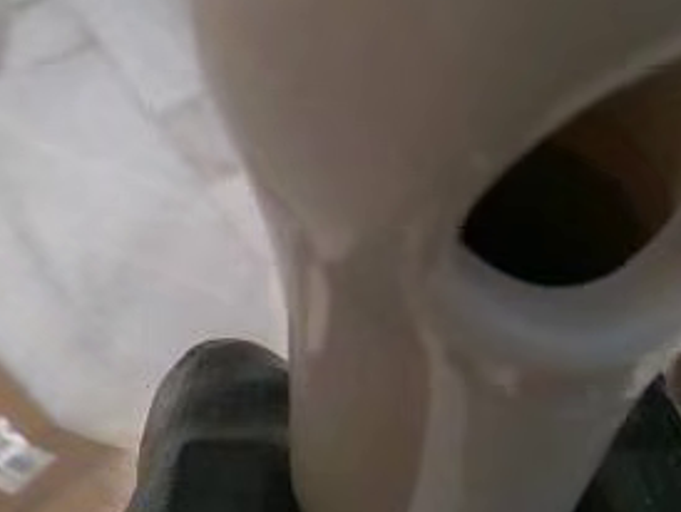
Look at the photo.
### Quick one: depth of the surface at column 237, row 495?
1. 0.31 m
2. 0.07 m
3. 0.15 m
2

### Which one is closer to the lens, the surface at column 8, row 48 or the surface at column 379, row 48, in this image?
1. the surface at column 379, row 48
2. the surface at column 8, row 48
1

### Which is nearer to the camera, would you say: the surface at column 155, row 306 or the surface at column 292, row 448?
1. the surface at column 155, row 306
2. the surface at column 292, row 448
2

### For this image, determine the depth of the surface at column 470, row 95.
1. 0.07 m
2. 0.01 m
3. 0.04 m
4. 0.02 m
1

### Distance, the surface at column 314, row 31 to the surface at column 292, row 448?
0.03 m

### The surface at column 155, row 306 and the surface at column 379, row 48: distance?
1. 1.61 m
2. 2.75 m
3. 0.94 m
3

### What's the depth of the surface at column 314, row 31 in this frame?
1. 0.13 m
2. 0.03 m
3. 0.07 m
3

